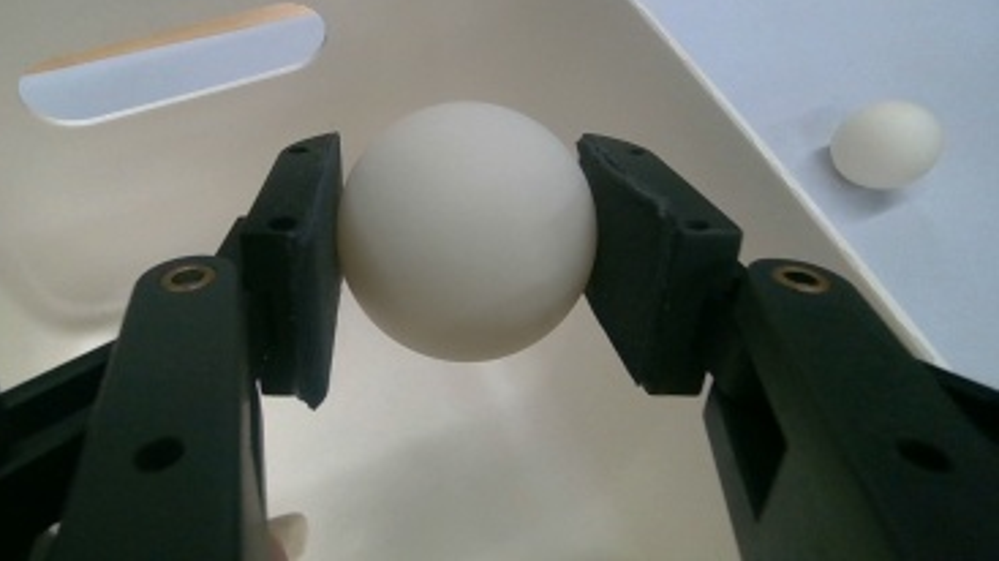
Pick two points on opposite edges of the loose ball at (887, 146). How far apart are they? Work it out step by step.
Real size ≈ 3.9 cm
Edge pixels: (887, 102), (887, 189)
Apparent size = 189 - 102 = 87 px
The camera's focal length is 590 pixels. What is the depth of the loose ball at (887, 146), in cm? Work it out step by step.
Distance from the camera = focal length × real size / apparent size = 590 × 3.9 / 87 = 26.4 cm
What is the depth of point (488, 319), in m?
0.10
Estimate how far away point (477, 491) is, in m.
0.21
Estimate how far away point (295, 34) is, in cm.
30.7
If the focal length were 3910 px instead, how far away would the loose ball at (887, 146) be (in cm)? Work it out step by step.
Distance from the camera = focal length × real size / apparent size = 3910 × 3.9 / 87 = 175.3 cm
